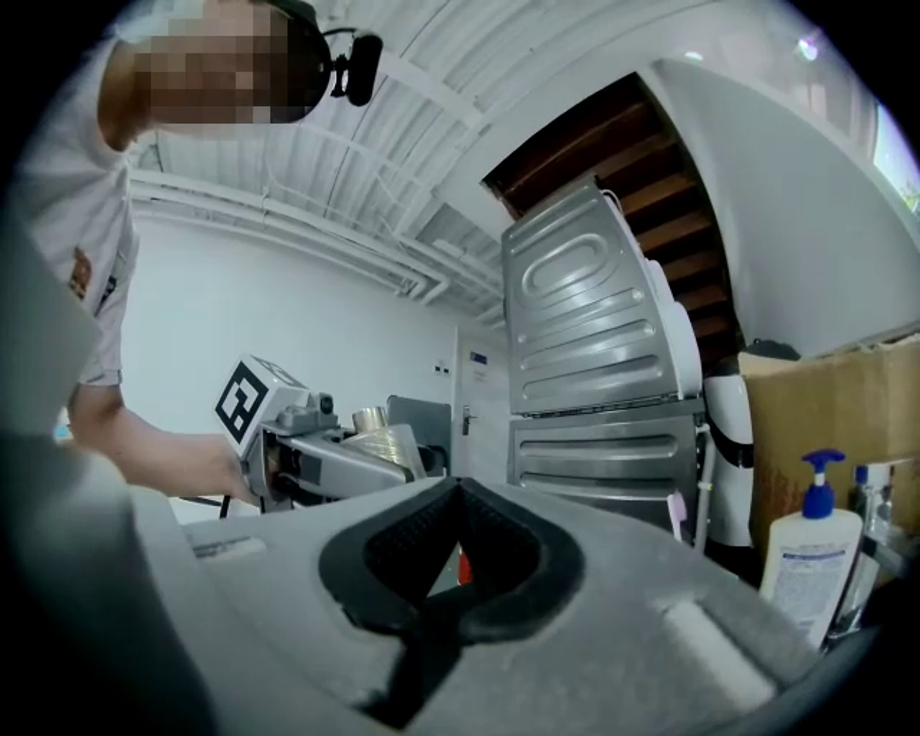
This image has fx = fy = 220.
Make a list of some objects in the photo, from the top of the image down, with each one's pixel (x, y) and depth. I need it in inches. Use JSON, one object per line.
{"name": "gray metal appliance", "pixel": [605, 374], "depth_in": 19.2}
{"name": "white door", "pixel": [482, 407], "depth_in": 104.5}

